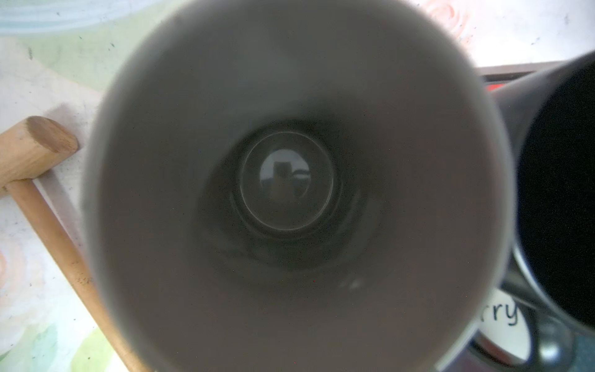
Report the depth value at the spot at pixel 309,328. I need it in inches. 2.2 inches
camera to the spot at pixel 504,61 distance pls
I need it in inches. 6.2 inches
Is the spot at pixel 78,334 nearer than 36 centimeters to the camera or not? yes
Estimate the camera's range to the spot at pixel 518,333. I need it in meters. 0.158 meters
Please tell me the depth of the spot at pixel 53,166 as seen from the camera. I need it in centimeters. 14.2 centimeters
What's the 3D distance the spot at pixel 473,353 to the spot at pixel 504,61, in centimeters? 18.7 centimeters
